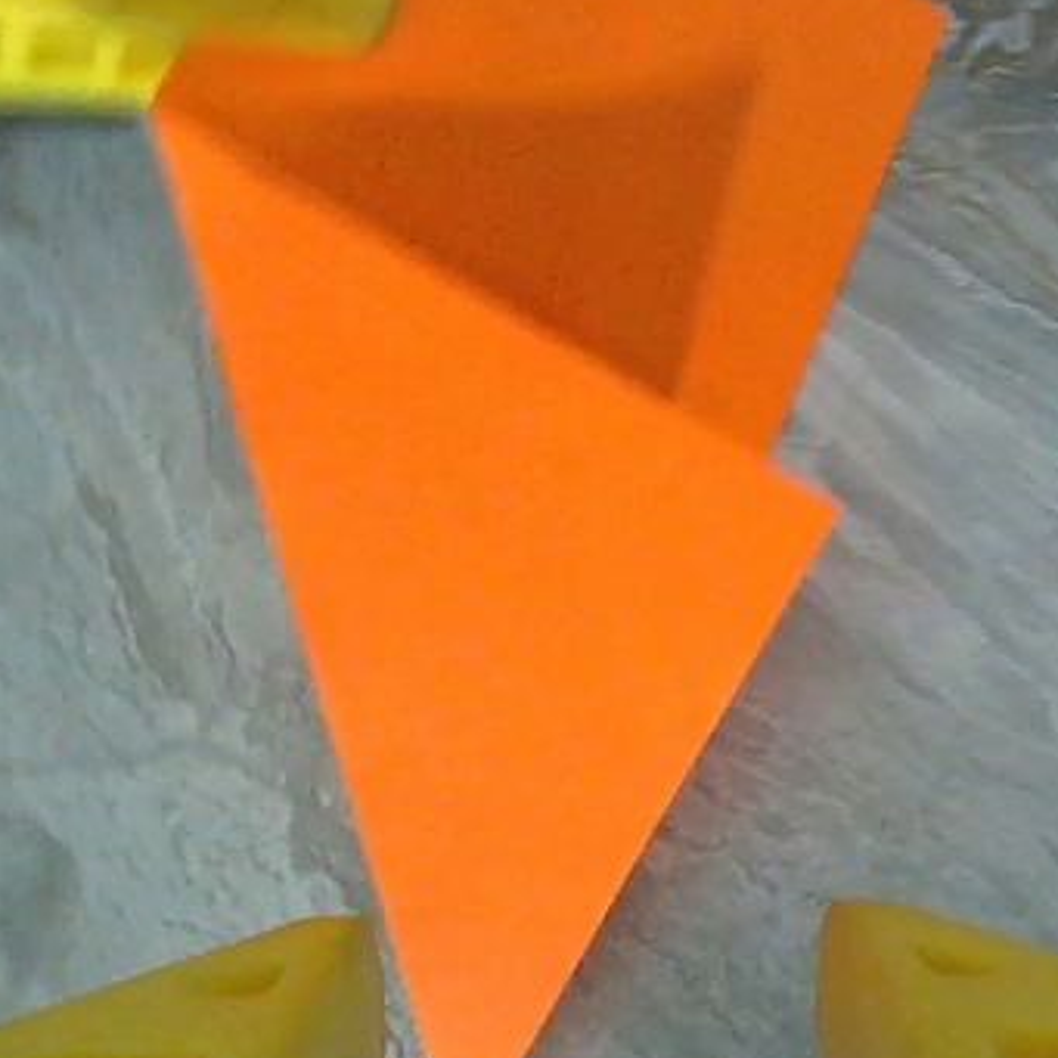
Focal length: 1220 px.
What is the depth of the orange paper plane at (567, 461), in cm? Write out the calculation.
Real size ≈ 8.4 cm
Endpoints: (194, 251), (794, 589)
Size in pixels = √((794 − 194)² + (589 − 251)²) = 689 px
Distance from the camera = focal length × real size / size in pixels = 1220 × 8.4 / 689 = 14.9 cm
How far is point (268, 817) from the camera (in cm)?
17.9
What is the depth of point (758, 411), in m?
0.180
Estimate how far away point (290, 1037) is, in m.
0.072
